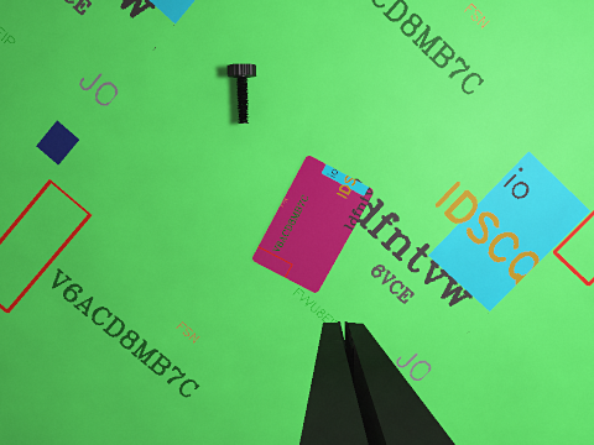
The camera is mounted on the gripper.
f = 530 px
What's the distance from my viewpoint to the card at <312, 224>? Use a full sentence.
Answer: Relative to the camera, the card at <312, 224> sits at a depth of 0.377 metres.
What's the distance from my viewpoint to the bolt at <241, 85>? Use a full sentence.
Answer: Relative to the camera, the bolt at <241, 85> sits at a depth of 0.351 metres.
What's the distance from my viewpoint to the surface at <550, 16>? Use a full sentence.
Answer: Relative to the camera, the surface at <550, 16> sits at a depth of 0.353 metres.
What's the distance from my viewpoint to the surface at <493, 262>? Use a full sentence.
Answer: Relative to the camera, the surface at <493, 262> sits at a depth of 0.380 metres.
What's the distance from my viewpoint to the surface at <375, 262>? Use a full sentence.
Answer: Relative to the camera, the surface at <375, 262> sits at a depth of 0.382 metres.
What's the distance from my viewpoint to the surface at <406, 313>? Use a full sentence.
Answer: Relative to the camera, the surface at <406, 313> sits at a depth of 0.387 metres.
